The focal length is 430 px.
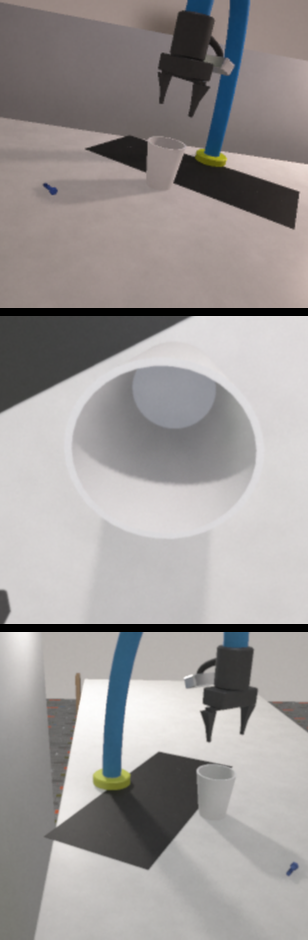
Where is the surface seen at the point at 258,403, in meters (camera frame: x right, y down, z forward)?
(0.065, -0.041, 0.257)

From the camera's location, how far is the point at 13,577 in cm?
33.7

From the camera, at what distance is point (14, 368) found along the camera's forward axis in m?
0.260

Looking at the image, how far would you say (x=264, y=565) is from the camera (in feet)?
1.031

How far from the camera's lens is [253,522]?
298 millimetres

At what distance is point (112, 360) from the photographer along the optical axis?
0.253 meters

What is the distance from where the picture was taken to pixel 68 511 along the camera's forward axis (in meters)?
0.306

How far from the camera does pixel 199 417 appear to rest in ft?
0.853

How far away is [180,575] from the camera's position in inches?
12.77

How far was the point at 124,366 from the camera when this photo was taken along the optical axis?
0.156m
